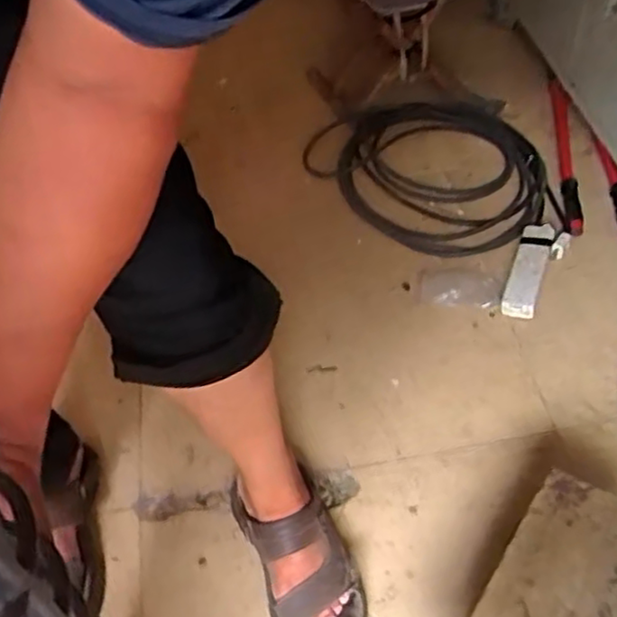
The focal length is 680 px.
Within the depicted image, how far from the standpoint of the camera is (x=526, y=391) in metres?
0.98

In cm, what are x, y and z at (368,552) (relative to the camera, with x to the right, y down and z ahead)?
(7.9, 31.9, 86.4)

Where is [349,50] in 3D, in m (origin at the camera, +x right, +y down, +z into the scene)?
(0.091, -0.555, 1.482)

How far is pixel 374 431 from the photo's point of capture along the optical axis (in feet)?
3.16

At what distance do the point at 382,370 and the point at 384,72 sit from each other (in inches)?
26.71

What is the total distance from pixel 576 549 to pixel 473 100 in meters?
1.06

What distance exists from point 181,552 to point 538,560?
457 mm

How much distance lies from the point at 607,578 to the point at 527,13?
1196 mm

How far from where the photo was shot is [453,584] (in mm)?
836

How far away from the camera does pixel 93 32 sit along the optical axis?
1.173ft

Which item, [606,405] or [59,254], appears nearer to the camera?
[59,254]

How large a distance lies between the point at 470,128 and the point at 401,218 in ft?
1.05

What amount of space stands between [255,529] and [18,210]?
54.7 centimetres

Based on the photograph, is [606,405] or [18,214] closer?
[18,214]

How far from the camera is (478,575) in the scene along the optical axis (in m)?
0.83

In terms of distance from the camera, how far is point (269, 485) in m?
0.77

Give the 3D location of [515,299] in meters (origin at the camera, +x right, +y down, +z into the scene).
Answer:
(0.338, -0.015, 1.083)

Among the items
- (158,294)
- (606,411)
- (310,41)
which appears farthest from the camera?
(310,41)

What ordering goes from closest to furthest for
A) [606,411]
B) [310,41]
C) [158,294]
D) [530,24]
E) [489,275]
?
[158,294]
[606,411]
[489,275]
[530,24]
[310,41]

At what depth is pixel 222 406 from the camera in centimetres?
65.0

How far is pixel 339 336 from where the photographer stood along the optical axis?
3.567 feet

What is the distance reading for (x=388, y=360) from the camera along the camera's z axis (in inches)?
41.02

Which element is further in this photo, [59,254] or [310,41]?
[310,41]
